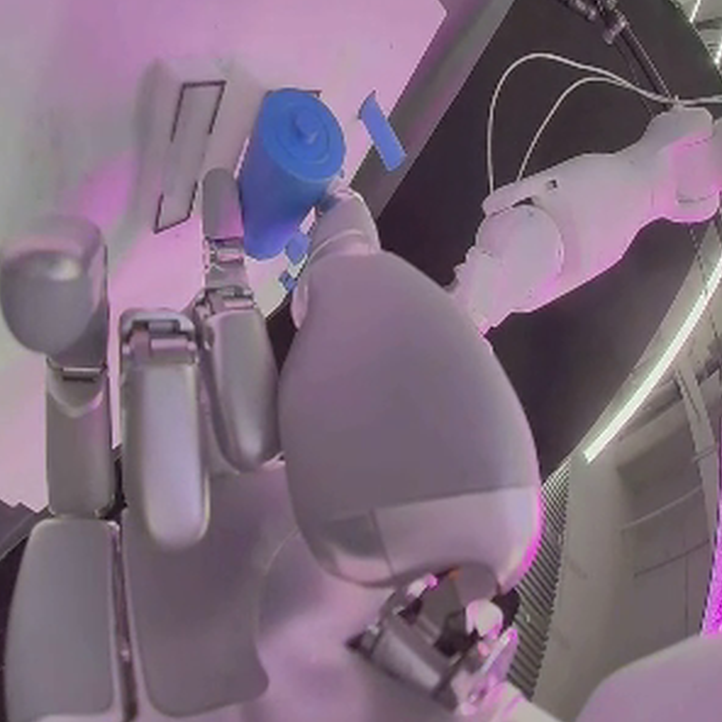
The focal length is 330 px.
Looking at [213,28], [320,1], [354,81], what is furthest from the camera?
[354,81]

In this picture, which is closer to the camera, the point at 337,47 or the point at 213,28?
the point at 213,28

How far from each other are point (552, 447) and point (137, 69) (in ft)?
4.59

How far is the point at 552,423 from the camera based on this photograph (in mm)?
1129

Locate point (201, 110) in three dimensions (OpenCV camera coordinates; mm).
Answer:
(-49, -63, 83)

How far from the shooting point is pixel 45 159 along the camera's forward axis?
0.177ft

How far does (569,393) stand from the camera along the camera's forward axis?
42.00 inches

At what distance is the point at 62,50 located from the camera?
0.04 meters

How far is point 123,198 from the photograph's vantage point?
0.09m

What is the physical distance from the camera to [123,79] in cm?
6.0

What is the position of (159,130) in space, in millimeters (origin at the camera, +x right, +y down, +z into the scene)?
(-63, -57, 79)

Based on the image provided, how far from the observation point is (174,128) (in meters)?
0.08

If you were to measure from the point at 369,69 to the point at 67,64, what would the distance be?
18.9 centimetres

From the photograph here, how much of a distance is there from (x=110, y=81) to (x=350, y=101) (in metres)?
0.17

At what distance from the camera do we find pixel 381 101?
239 mm

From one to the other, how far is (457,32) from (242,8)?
0.33 metres

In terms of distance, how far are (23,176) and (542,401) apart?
1294 mm

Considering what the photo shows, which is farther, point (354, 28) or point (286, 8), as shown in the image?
point (354, 28)

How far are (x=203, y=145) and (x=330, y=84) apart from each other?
0.10 m

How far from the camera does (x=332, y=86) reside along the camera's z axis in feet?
0.53

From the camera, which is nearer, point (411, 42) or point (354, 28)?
point (354, 28)

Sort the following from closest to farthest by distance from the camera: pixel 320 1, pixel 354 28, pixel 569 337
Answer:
pixel 320 1 < pixel 354 28 < pixel 569 337

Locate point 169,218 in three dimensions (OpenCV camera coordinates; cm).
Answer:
(-7.4, -4.3, 10.8)
